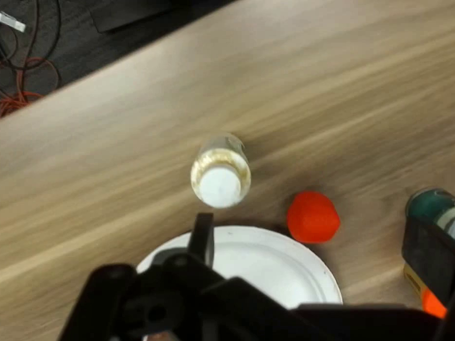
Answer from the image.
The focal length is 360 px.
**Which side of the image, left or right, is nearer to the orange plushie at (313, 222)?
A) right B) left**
A

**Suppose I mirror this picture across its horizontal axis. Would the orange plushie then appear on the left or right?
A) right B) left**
A

